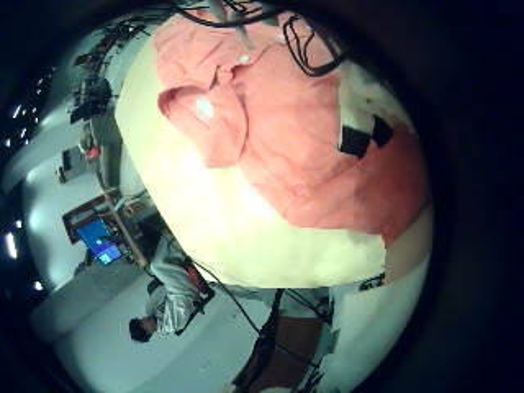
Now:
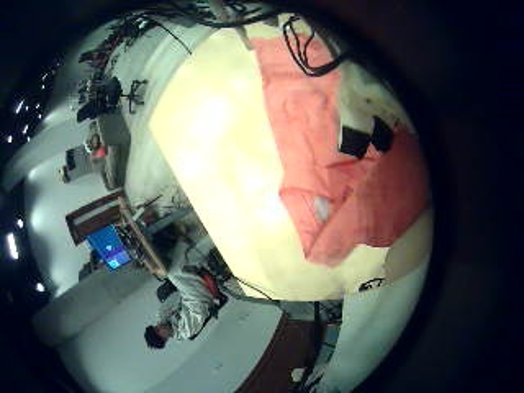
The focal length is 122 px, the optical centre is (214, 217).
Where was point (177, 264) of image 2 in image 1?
[159, 255]
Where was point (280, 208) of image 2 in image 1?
[196, 156]
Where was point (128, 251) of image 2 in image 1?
[118, 245]
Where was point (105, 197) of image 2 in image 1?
[101, 196]
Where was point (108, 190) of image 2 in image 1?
[104, 190]
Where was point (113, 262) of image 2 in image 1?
[104, 257]
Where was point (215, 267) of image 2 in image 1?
hidden
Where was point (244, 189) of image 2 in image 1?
[167, 147]
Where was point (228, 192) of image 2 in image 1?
[158, 156]
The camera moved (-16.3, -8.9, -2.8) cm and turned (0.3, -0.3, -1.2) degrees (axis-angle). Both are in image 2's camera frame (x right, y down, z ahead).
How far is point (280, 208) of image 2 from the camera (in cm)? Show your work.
Match in image 1: (196, 156)
Lens distortion: too large to triangulate
Estimated depth: about 23.0 cm
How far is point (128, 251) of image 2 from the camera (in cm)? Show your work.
Match in image 1: (118, 245)
Lens distortion: too large to triangulate
Estimated depth: about 155.1 cm
